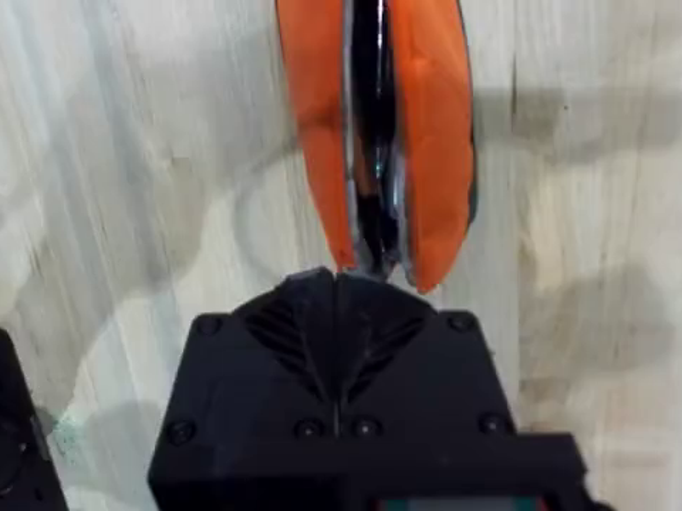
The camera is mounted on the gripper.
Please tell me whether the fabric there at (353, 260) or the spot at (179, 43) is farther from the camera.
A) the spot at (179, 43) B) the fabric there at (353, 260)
A

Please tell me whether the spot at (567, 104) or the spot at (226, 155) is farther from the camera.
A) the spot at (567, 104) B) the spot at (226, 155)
B

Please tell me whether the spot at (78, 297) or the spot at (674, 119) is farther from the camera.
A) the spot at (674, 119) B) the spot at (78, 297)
B

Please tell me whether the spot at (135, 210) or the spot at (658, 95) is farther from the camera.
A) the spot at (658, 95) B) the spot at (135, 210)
B

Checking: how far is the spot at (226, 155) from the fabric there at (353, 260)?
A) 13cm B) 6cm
A

